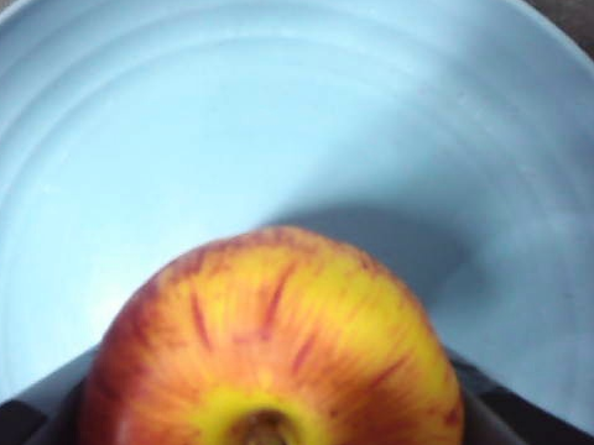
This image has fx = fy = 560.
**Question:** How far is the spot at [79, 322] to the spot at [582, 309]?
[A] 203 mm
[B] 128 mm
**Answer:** [B] 128 mm

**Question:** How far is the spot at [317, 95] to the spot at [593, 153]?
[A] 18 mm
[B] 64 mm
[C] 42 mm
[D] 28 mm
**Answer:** [B] 64 mm

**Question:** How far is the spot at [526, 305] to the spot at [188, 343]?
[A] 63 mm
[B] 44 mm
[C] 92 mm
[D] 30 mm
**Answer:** [C] 92 mm

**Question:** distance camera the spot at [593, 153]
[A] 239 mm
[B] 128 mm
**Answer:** [B] 128 mm

